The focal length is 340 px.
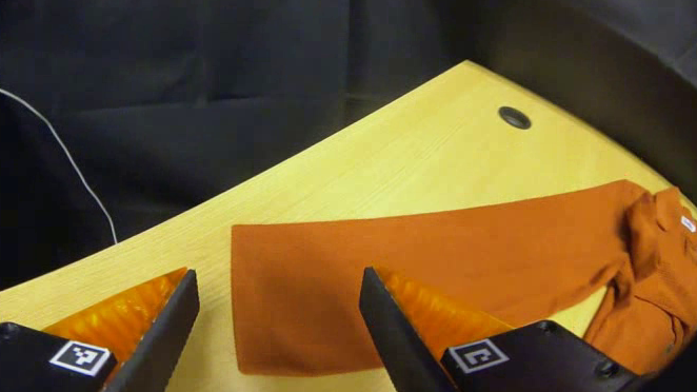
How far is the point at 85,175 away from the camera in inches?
23.36

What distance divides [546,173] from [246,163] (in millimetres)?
569

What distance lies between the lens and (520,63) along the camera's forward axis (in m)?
0.489

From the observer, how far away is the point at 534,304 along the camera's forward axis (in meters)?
0.220

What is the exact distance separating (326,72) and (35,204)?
2.767 feet

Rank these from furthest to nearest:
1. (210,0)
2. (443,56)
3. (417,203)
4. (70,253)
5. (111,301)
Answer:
(70,253) > (443,56) > (210,0) > (417,203) > (111,301)

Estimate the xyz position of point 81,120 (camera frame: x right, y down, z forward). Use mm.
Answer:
(-531, -153, 503)

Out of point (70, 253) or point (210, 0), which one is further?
point (70, 253)

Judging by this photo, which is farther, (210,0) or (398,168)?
(210,0)

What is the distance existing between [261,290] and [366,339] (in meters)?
0.075

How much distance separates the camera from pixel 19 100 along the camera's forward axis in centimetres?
41.4

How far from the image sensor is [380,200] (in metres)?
0.277

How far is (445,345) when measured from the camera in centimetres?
10.0

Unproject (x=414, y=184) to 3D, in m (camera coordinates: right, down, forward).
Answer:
(0.059, -0.010, 0.299)

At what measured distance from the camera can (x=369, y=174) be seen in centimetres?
29.8

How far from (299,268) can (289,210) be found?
0.057 m

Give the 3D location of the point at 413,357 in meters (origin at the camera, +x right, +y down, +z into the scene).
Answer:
(0.023, 0.059, 0.095)

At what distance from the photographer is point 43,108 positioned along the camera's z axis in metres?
0.450

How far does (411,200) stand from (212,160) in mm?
513

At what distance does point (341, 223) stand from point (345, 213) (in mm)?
13

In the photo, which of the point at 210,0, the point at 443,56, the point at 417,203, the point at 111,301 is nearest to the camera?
the point at 111,301

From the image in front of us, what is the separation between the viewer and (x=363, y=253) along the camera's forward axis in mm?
237

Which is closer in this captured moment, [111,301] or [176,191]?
[111,301]
